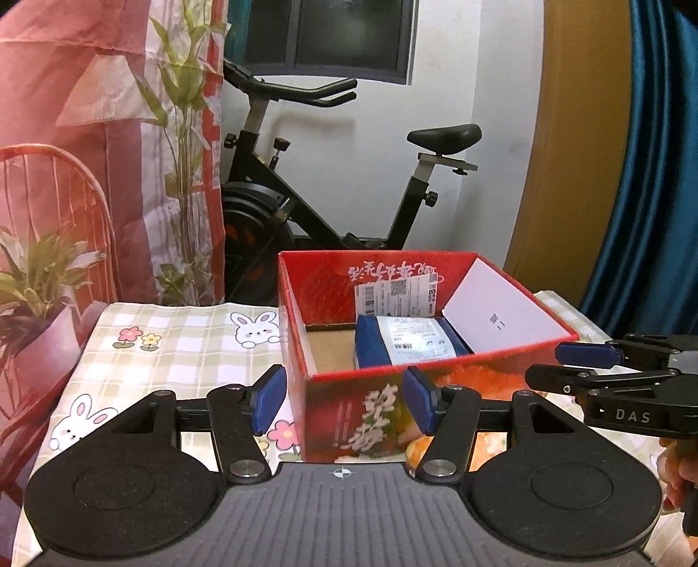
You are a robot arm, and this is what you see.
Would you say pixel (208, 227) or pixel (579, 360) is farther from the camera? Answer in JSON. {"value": "pixel (208, 227)"}
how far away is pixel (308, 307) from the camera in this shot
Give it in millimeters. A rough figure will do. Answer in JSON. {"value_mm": 447}
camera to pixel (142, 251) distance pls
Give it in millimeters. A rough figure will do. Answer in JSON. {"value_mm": 578}
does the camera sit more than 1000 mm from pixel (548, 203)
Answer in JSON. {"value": false}
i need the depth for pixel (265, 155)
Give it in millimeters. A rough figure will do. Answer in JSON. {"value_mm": 1084}
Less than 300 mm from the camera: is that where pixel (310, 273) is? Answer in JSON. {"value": false}
